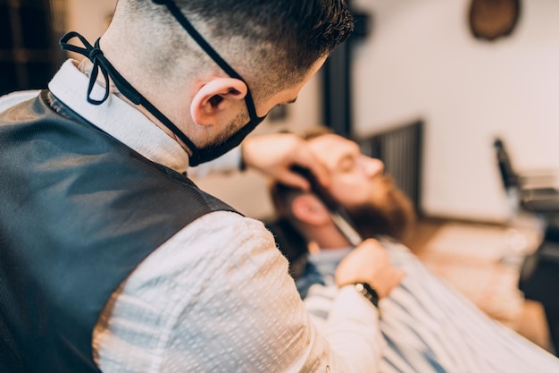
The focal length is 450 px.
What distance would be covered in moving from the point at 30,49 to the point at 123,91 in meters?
2.23

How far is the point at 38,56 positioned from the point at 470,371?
2.57 m

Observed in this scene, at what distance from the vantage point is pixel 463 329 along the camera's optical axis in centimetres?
145

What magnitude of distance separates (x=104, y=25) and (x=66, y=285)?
106 inches

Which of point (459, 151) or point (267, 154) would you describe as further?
point (459, 151)

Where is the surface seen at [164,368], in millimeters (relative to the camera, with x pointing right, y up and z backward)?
(-151, -239, -599)

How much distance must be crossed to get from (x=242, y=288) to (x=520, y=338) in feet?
3.92

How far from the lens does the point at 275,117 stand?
4465 mm

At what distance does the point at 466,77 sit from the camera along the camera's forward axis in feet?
15.2

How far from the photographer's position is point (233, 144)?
33.4 inches

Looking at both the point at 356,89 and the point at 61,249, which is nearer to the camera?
the point at 61,249

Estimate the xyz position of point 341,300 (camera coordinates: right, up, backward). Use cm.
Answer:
(14, -25, -101)

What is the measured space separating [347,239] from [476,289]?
82.2 inches

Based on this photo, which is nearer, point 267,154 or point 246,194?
point 267,154

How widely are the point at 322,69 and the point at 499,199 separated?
2.32 metres

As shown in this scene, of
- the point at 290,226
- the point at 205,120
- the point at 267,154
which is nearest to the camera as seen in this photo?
the point at 205,120

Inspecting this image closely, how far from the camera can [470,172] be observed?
15.8 ft

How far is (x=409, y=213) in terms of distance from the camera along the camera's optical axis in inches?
83.0

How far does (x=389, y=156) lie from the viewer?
447 cm

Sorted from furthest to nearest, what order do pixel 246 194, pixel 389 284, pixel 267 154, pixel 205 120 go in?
pixel 246 194, pixel 267 154, pixel 389 284, pixel 205 120

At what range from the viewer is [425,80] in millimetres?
4879

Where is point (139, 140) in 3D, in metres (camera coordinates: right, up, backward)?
(-0.21, 0.07, -0.69)

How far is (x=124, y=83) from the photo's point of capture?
26.9 inches
